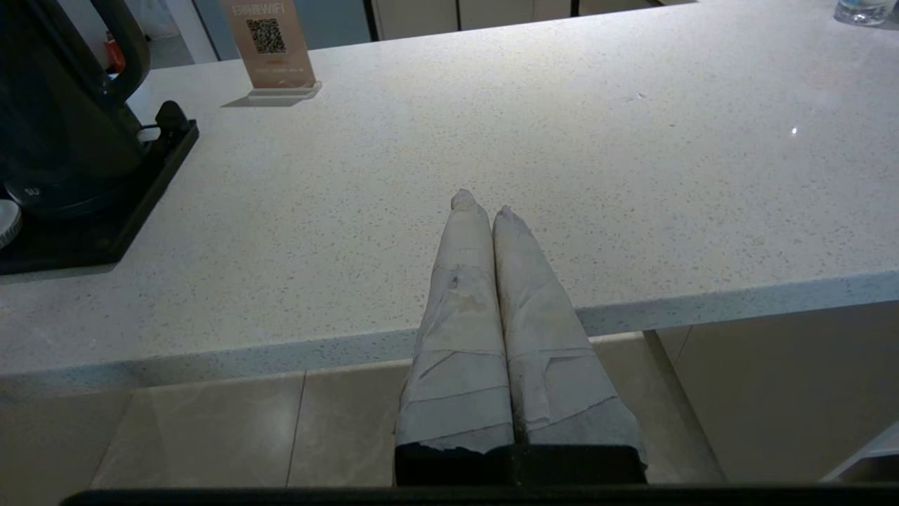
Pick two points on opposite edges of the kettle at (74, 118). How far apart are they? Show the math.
True size ≈ 17.8 cm
Endpoints: (74, 27), (74, 217)
Size in the image = 217 - 27 = 190 px
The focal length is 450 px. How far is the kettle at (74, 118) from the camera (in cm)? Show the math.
Distance from the camera = focal length × true size / size in the image = 450 × 17.8 / 190 = 42.2 cm
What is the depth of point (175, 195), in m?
0.475
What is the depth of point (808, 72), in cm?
53.9
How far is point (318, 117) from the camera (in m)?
0.569
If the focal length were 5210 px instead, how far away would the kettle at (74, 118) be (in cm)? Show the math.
Distance from the camera = focal length × true size / size in the image = 5210 × 17.8 / 190 = 488.1 cm
